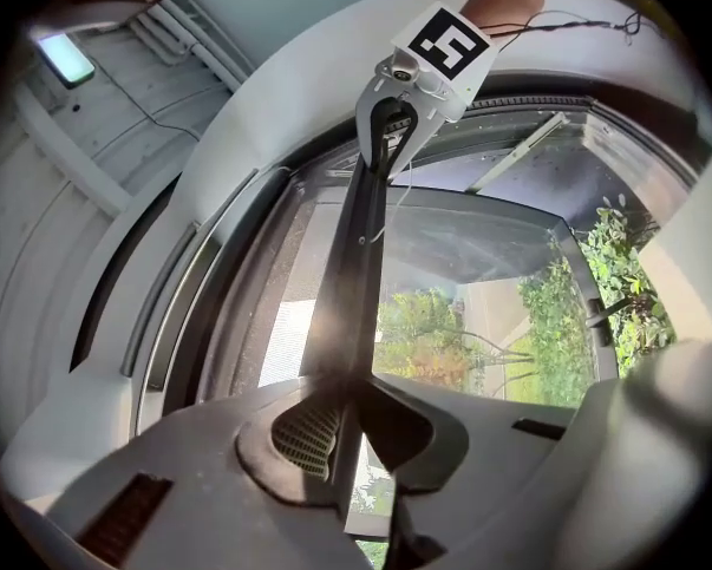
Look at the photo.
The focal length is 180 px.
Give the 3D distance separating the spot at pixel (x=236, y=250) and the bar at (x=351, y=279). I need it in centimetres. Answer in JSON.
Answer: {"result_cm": 26.1}
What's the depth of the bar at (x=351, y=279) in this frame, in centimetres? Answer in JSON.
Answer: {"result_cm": 12.9}
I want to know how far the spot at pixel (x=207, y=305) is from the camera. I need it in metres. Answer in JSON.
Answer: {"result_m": 0.225}
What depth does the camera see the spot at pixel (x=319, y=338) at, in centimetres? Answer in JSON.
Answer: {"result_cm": 11.4}
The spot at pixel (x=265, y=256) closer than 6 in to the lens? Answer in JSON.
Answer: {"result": false}
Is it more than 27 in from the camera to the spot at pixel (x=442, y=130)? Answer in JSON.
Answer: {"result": false}
